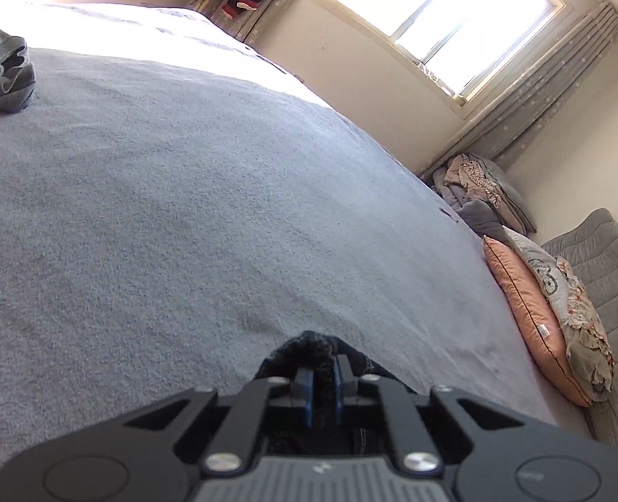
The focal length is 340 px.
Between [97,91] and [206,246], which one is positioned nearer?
[206,246]

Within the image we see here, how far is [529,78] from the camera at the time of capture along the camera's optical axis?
1.747 m

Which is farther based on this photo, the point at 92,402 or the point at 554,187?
the point at 554,187

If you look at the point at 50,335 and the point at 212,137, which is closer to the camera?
the point at 50,335

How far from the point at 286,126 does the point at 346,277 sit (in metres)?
0.463

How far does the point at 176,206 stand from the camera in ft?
1.062

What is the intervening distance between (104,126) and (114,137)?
0.088 feet

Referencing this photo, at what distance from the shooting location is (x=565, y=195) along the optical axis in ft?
5.534

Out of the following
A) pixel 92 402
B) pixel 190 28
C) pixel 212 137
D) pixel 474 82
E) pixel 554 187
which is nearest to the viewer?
pixel 92 402

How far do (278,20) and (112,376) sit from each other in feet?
8.155

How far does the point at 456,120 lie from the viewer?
2145 mm

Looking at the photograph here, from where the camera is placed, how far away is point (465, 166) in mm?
2056

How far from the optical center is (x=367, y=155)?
1067 mm

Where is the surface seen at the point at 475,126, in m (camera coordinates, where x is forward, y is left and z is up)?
(2.044, -1.139, 0.891)

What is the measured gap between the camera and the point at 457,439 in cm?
6.6

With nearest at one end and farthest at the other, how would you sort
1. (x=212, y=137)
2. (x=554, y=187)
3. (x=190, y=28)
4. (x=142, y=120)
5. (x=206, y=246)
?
(x=206, y=246), (x=142, y=120), (x=212, y=137), (x=190, y=28), (x=554, y=187)

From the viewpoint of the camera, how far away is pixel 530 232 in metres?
1.776

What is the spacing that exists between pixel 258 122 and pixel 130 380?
0.591 meters

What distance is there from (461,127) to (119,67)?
2176 millimetres

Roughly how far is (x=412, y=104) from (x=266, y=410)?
244.9 centimetres

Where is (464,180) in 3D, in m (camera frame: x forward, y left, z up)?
(1.916, -0.953, 0.453)

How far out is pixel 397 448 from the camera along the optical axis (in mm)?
61

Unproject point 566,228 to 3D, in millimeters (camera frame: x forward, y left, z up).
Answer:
(1544, -1472, 172)
